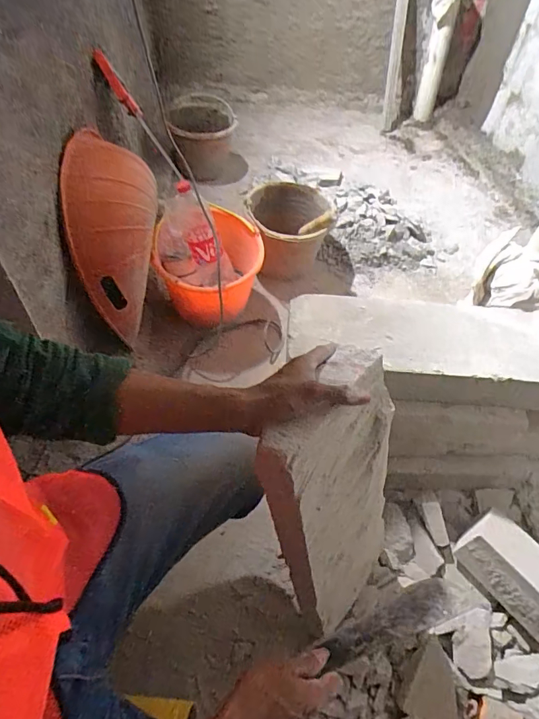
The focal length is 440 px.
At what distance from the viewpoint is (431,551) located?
2.681 feet

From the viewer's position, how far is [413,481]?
2.919ft

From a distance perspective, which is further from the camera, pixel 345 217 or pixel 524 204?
pixel 524 204

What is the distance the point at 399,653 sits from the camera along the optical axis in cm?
72.9

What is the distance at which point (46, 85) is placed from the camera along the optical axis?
0.79 meters

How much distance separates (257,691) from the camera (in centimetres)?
45.7

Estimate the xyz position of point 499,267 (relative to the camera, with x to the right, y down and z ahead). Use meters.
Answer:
(0.549, -0.220, 1.050)

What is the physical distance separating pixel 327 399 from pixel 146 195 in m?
0.65

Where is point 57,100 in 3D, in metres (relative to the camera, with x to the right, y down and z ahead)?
(-0.397, -0.484, 0.822)

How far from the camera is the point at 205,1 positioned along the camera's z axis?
1879 mm

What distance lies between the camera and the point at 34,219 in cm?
73.0

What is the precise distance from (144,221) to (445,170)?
1533 millimetres

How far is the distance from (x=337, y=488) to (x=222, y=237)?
817mm

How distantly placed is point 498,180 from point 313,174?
2.546 feet

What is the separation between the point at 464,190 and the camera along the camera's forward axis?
6.033 ft

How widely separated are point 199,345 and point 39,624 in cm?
86.2

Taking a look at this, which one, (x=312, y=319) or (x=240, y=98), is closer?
(x=312, y=319)

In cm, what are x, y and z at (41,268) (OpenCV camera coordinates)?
(-39.1, -15.6, 75.4)

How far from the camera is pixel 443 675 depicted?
28.01 inches

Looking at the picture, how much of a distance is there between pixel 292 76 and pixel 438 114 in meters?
0.79

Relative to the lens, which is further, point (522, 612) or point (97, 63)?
point (97, 63)

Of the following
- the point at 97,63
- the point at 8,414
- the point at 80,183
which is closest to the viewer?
the point at 8,414

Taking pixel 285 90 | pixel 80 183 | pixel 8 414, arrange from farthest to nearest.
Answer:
pixel 285 90 > pixel 80 183 > pixel 8 414
